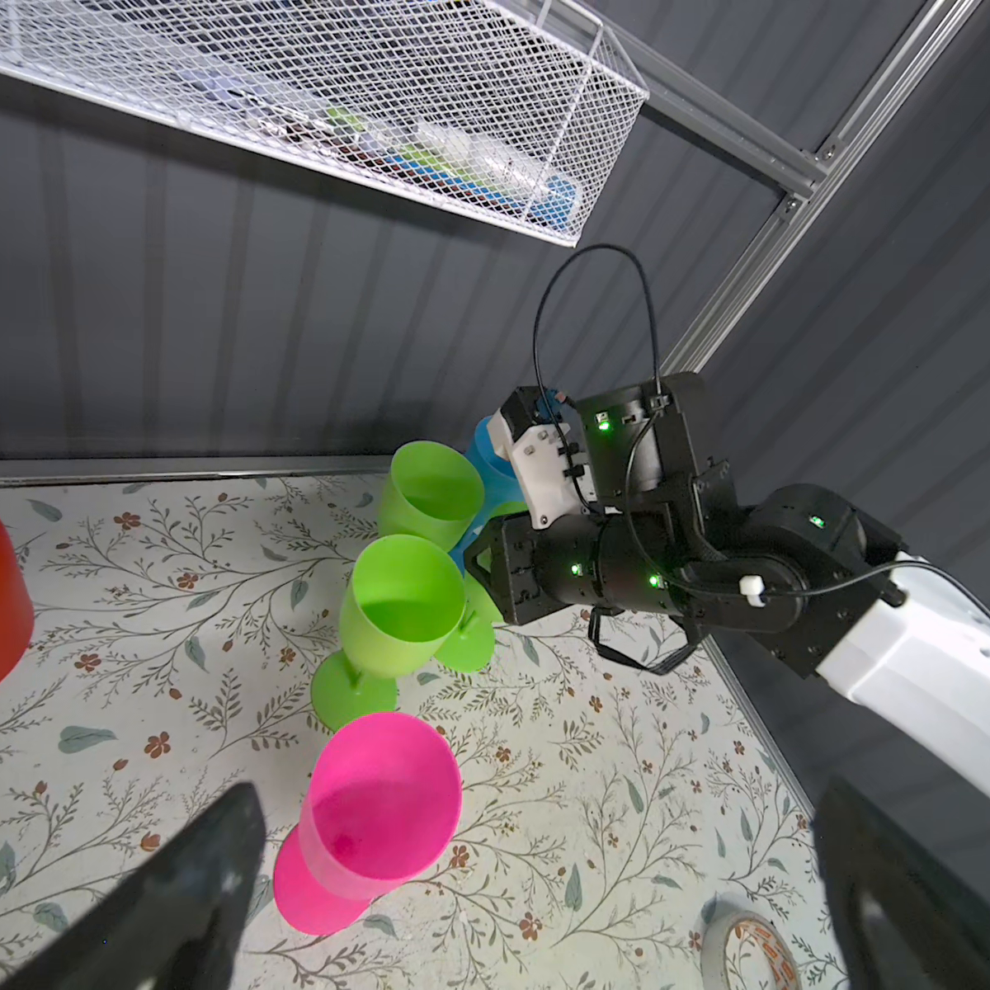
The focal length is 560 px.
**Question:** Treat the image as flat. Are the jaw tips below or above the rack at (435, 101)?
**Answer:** below

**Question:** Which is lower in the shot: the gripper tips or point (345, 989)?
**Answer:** point (345, 989)

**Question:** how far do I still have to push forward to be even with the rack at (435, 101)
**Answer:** 38.9 centimetres

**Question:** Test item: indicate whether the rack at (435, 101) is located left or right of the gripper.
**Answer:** left

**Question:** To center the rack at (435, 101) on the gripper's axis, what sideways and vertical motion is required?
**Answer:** 6.5 centimetres left; 14.3 centimetres up

